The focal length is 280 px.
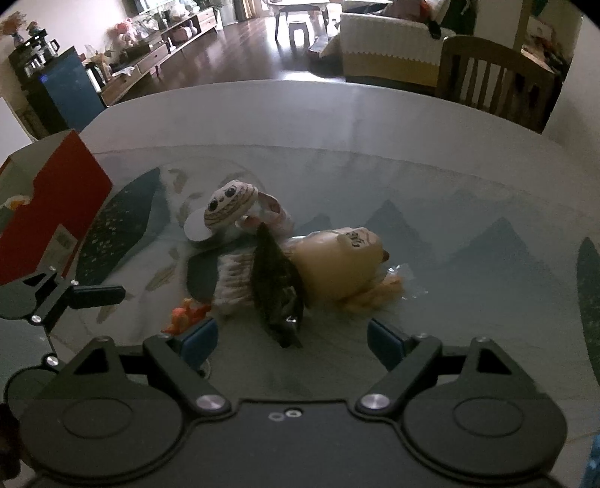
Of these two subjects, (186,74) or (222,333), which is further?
(186,74)

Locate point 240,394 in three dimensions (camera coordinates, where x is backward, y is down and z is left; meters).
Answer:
(-0.189, 0.104, 0.040)

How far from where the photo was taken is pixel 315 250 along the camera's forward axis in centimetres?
18.0

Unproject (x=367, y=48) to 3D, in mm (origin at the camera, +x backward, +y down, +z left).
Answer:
(-1281, -1240, -440)

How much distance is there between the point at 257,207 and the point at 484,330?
0.732 ft

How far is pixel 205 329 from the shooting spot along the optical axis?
111mm

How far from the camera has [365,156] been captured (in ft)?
0.965

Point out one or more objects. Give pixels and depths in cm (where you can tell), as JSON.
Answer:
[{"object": "wooden chair", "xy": [495, 81]}, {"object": "red box", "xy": [49, 203]}, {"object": "glass tabletop", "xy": [375, 124]}, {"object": "keychain", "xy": [186, 314], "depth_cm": 20.1}, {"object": "black packet", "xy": [276, 289], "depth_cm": 17.3}]

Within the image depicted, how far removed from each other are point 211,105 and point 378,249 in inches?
14.29

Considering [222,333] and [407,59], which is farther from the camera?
[407,59]

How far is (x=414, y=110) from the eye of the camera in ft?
1.102

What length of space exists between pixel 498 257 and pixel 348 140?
0.702 feet

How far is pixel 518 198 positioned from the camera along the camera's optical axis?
9.79 inches

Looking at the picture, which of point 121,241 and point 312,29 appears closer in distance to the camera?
point 121,241

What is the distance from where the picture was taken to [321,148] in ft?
1.005

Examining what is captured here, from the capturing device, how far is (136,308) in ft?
0.762

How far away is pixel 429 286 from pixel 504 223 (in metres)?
0.128

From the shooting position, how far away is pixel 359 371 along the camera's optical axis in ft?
0.624
